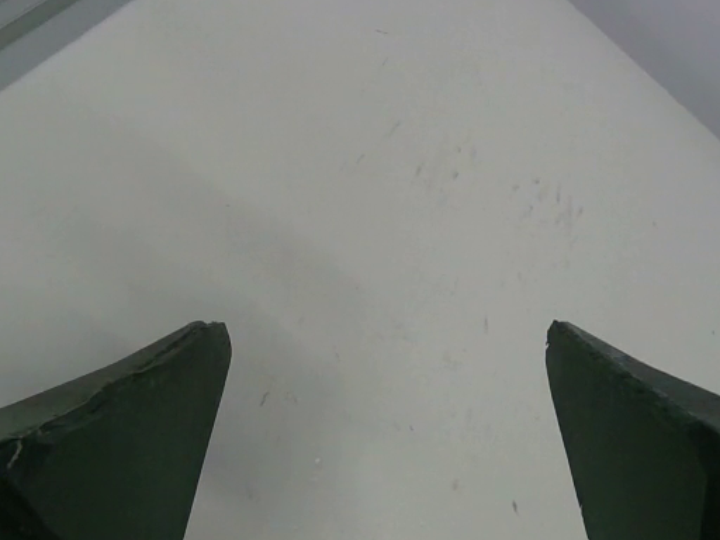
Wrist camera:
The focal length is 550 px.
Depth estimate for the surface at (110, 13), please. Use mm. 269 mm
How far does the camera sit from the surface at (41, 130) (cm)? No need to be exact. 23 cm
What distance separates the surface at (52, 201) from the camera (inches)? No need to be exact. 9 in
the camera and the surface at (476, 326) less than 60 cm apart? yep
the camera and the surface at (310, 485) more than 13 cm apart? yep
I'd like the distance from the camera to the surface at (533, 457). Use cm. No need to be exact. 28 cm
